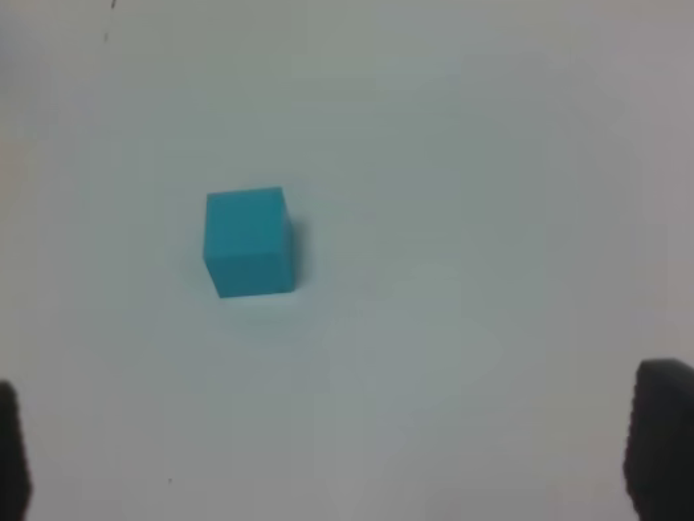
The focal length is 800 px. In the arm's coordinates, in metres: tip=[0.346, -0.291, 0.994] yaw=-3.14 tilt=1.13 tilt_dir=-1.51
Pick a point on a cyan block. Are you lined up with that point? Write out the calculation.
Cyan block: at (249, 240)
Spot straight below the gripper: below the image
Gap right in the image ≈ -0.039 m
Gap up in the image ≈ 0.189 m
Image right, in the arm's axes = (cos(yaw), sin(yaw)) = (cos(-3.14), sin(-3.14)) = (-1.000, -0.002)
Image up, in the arm's axes = (-sin(yaw), cos(yaw)) = (0.002, -1.000)
Move = gap right × image right + gap up × image up = -0.039 × (-1.000, -0.002) + 0.189 × (0.002, -1.000) = (0.039, -0.189) m
New position = tip + move = (0.346, -0.291) + (0.039, -0.189) = (0.385, -0.480) m
Distance to move = √(0.039² + (-0.189)²) = 0.193 m
Lined up (within 0.02 m)? 0.193 ≥ 0.02, so no
